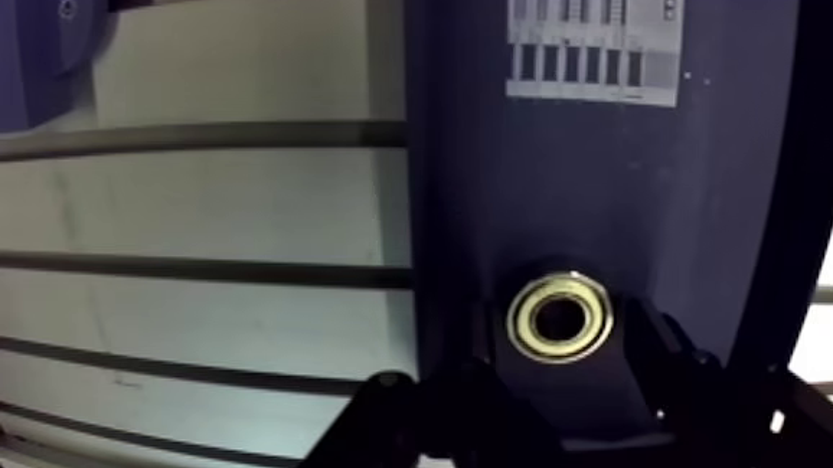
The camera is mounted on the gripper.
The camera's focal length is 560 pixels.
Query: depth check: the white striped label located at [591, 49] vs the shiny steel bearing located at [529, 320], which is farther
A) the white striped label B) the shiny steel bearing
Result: B
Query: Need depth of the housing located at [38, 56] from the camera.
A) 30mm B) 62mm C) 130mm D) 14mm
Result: C
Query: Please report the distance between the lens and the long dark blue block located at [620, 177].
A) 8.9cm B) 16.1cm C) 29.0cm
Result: B
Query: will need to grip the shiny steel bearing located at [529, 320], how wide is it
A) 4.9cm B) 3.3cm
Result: B
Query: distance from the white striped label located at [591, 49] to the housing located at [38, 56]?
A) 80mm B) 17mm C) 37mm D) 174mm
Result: D
